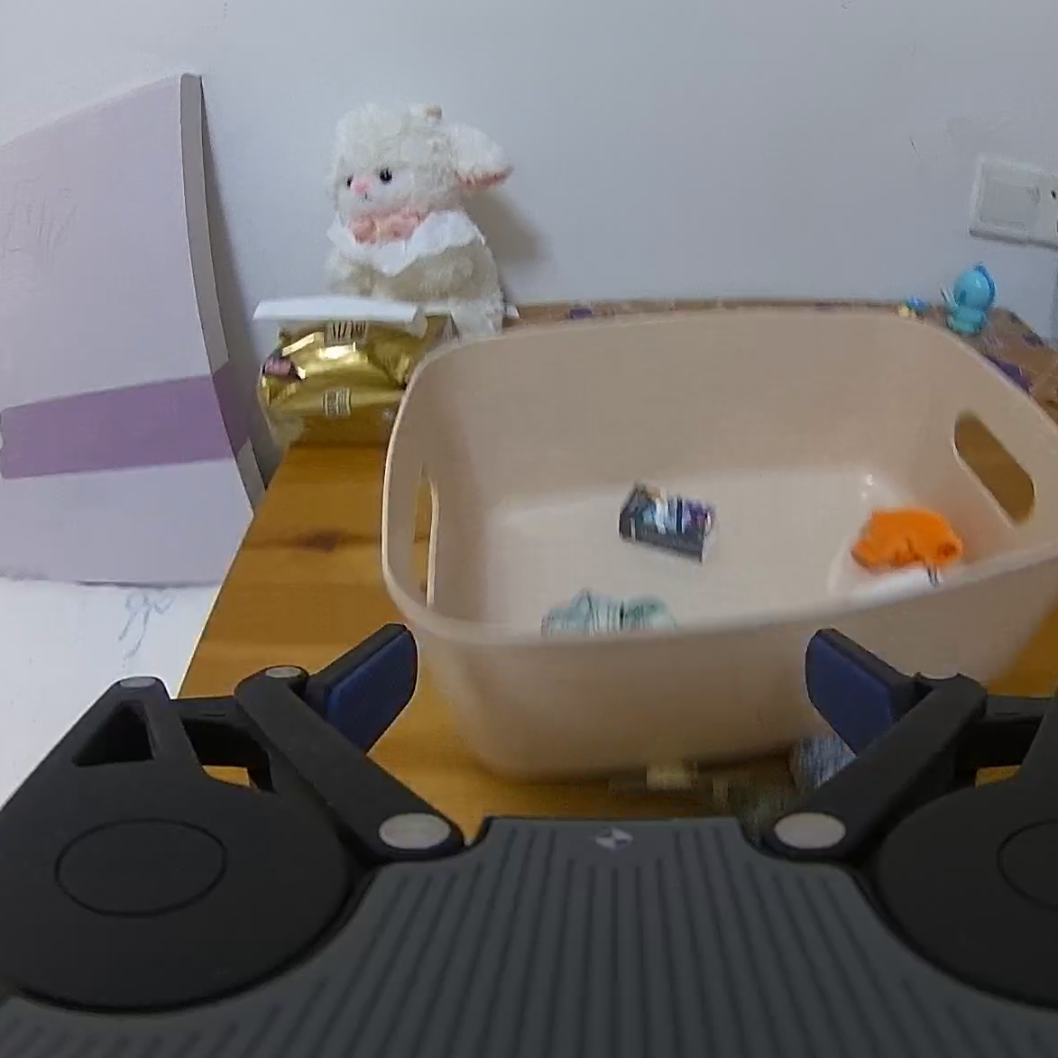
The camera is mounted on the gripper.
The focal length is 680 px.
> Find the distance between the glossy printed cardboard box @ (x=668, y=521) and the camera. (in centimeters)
37.0 centimeters
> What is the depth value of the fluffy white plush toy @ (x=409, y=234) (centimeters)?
48.9 centimeters
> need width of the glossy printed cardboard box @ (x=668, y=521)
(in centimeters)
3.1 centimeters
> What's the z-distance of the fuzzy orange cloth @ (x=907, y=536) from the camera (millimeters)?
351 millimeters
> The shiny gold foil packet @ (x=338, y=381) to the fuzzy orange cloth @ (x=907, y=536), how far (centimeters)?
38.7 centimeters
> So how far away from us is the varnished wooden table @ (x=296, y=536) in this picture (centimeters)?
39.4 centimeters
